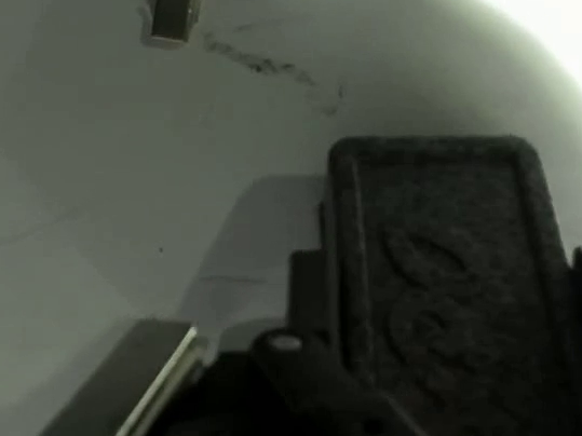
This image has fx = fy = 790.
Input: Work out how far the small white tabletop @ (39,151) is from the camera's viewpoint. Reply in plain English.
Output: Measured from the camera, the small white tabletop @ (39,151) is 211 mm away.
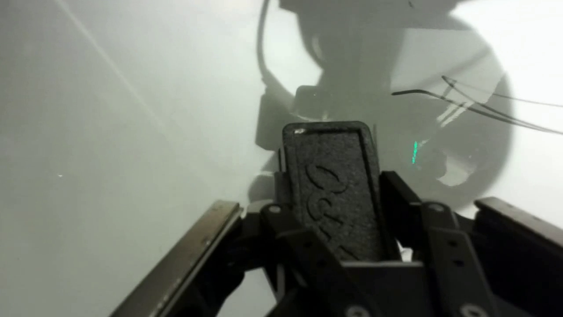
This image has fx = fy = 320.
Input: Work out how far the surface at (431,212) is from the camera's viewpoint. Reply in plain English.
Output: Measured from the camera, the surface at (431,212) is 122 mm away.
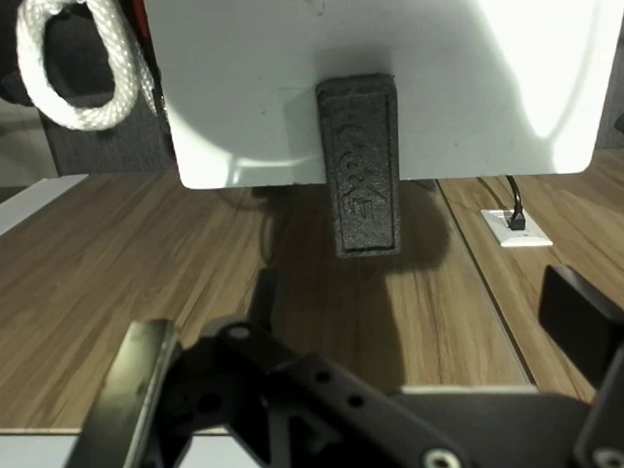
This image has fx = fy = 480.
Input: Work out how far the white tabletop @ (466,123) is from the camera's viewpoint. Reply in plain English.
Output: Measured from the camera, the white tabletop @ (466,123) is 319 mm away.
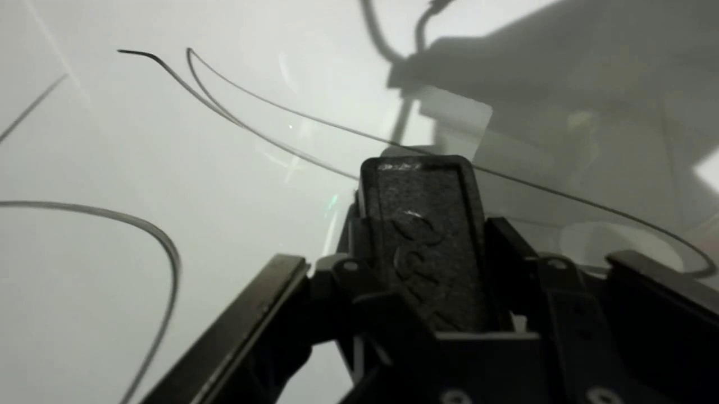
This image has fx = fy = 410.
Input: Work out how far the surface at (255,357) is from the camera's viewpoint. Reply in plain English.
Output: Measured from the camera, the surface at (255,357) is 90 mm away.
